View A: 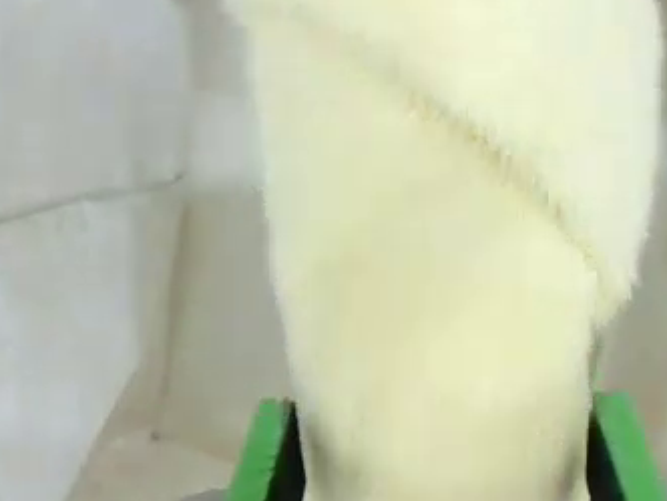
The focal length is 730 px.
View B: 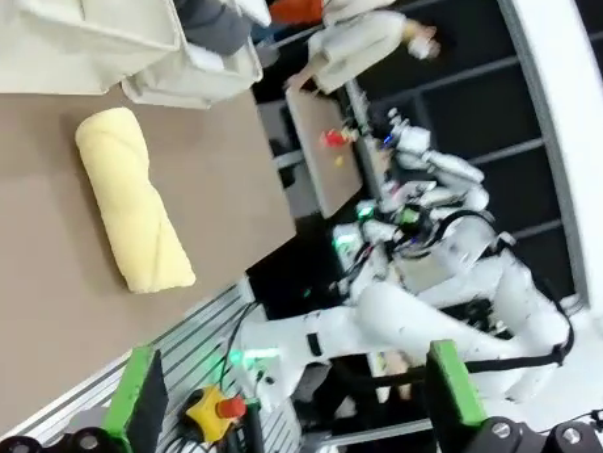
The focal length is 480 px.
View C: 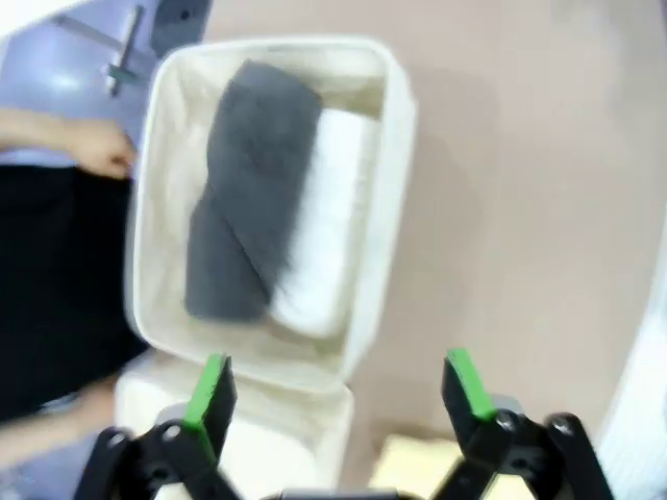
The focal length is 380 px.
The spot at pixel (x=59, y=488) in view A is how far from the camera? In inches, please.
9.7 inches

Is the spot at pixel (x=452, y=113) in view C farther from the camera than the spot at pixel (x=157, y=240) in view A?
Yes

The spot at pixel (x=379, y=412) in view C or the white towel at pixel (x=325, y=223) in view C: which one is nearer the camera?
The white towel at pixel (x=325, y=223) in view C

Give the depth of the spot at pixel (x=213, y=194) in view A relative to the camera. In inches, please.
11.5 inches

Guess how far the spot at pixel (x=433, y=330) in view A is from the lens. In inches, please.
4.8 inches

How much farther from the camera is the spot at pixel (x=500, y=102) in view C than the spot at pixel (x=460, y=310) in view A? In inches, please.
8.6 inches

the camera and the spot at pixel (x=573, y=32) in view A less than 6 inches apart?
Yes

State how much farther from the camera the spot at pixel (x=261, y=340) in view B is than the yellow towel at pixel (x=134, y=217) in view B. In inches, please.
20.4 inches

